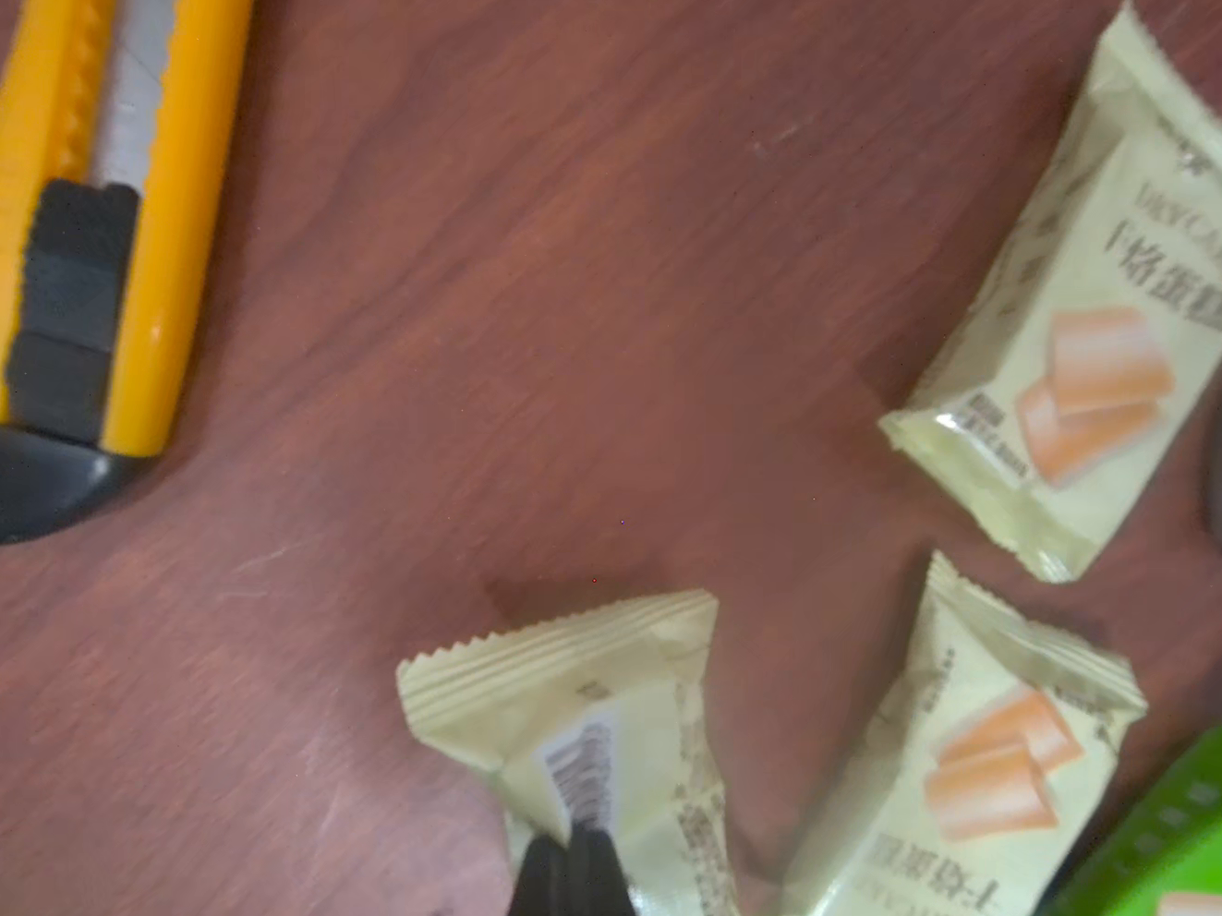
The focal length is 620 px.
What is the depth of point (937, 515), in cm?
12.9
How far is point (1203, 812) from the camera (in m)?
0.13
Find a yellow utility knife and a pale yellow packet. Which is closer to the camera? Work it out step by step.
Yellow utility knife: pixel (83, 222), depth ≈ 8.9 cm
Pale yellow packet: pixel (1062, 383), depth ≈ 10.9 cm
Depths: 8.9 < 10.9
Closer to the camera: yellow utility knife
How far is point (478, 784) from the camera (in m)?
0.12
